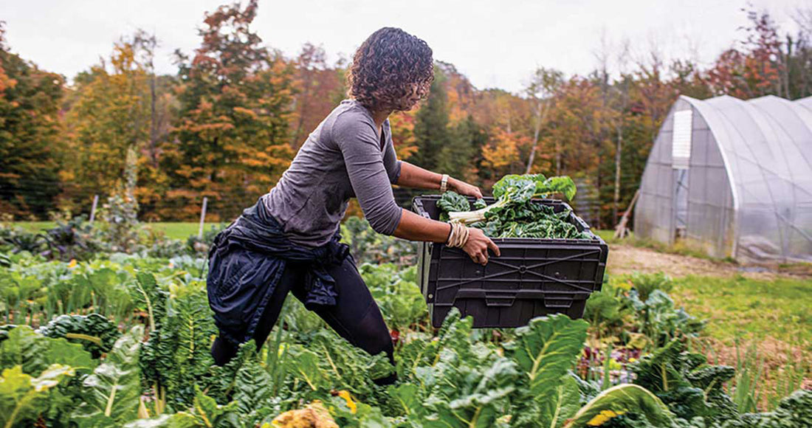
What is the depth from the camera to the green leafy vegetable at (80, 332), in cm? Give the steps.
Edge pixels: (51, 319), (112, 347)
Actual span parallel to the image plane ≈ 18.2 cm
Span in pixels = √((112 - 51)² + (347 - 319)²) = 67 px
Focal length ≈ 630 px
Depth = focal length · actual span / span in pixels = 630 · 18.2 / 67 = 171.1 cm
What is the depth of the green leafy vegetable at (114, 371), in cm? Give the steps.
Edge pixels: (124, 333), (120, 427)
Actual span parallel to the image plane ≈ 20.1 cm
Span in pixels = √((124 - 120)² + (427 - 333)²) = 94 px
Depth = focal length · actual span / span in pixels = 630 · 20.1 / 94 = 134.7 cm
